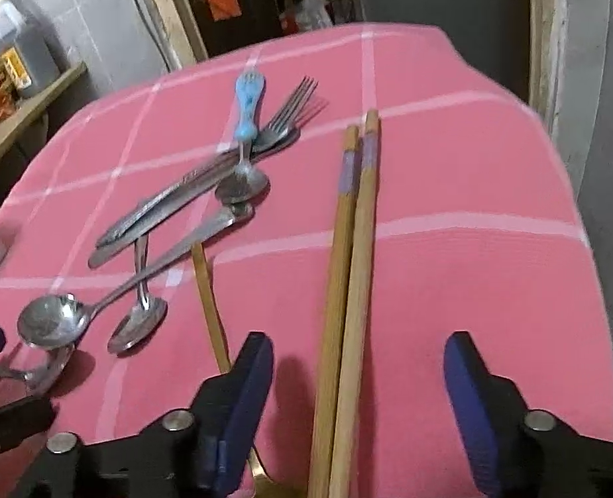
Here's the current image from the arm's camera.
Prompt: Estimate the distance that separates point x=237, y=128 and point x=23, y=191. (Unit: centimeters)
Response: 27.1

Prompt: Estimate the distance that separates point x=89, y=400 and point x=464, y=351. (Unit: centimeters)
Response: 15.9

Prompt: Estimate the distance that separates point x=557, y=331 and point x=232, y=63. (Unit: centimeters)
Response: 32.8

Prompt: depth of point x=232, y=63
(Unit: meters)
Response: 0.334

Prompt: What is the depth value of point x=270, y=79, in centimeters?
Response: 29.6

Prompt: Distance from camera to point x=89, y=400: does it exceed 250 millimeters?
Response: No.

